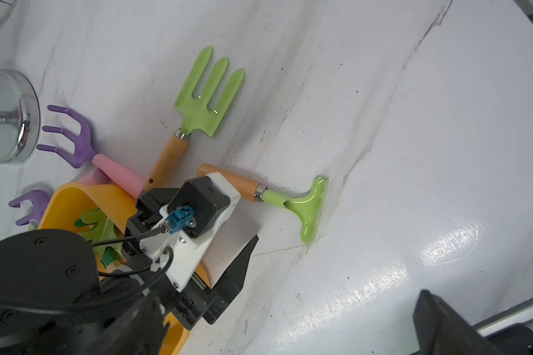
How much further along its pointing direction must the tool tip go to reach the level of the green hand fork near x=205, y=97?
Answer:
approximately 28.1 centimetres
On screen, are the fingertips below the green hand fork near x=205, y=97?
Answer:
yes
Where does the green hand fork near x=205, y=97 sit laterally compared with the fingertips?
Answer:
left 11.4 centimetres
